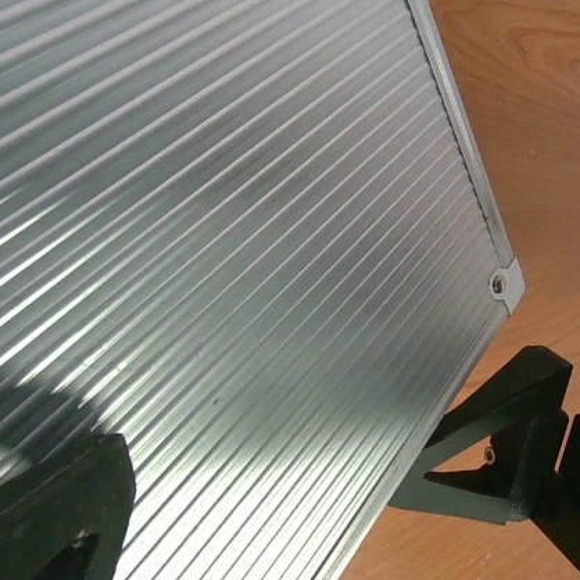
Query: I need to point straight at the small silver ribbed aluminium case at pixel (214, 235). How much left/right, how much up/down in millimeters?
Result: Left by 29 mm; up by 34 mm
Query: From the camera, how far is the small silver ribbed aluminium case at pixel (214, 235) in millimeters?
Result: About 104 mm
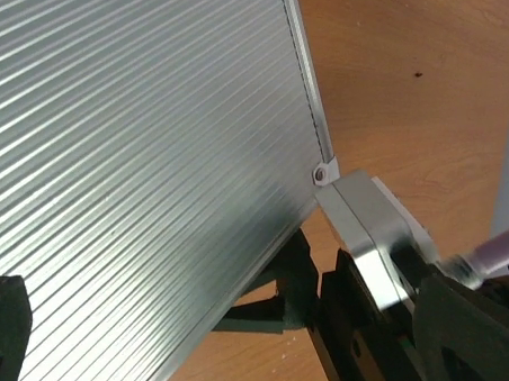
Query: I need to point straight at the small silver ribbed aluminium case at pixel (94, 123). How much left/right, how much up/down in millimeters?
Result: Left by 35 mm; up by 26 mm
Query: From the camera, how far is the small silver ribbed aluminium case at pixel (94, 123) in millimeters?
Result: About 122 mm
